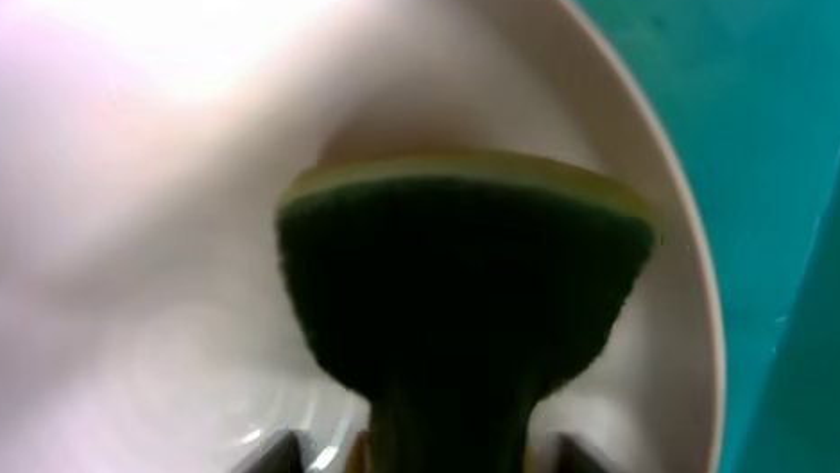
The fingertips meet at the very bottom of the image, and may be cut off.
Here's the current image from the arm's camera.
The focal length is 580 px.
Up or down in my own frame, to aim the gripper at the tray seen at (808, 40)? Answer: up
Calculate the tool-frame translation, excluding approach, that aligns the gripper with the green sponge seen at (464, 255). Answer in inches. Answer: right 0.2, up 1.3
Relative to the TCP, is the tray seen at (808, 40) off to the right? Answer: yes
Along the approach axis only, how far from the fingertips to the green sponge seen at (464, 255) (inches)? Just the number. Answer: 0.3
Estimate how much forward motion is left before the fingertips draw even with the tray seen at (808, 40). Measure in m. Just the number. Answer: 0.036
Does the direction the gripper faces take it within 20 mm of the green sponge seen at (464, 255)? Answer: no
